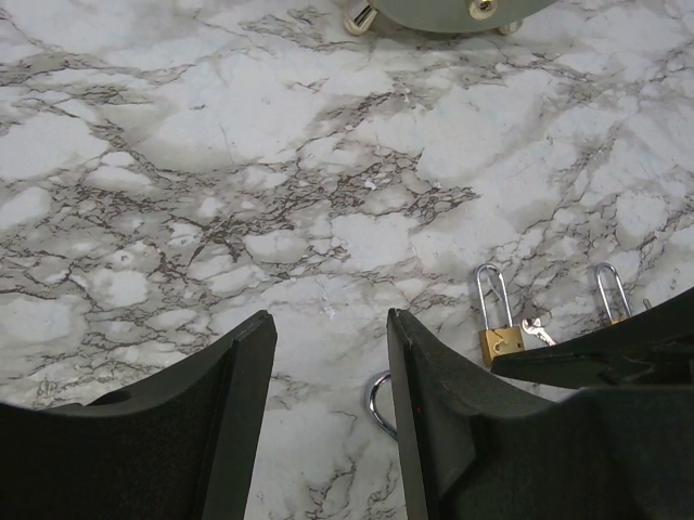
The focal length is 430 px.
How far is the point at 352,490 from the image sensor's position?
0.248 meters

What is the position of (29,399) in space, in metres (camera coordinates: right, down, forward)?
(-0.163, 0.068, 0.213)

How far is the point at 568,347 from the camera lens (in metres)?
0.212

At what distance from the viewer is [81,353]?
22.5 centimetres

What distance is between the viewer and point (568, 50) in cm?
41.8

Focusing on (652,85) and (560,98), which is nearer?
(560,98)

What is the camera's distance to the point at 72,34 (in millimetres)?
271

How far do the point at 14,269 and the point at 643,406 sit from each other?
0.922 ft

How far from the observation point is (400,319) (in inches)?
5.13

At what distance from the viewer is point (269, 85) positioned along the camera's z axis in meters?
0.304

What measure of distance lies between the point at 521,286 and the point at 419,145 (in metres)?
0.133

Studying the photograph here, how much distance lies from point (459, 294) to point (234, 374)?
234mm

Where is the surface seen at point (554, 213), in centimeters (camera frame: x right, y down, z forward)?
(17.0, -4.3, 35.3)

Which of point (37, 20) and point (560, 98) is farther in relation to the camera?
point (560, 98)

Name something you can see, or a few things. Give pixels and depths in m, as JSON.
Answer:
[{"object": "key", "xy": [538, 332], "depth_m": 0.316}]

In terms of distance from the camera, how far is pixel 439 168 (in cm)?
33.0

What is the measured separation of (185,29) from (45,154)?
5.08 inches

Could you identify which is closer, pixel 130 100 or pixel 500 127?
pixel 130 100
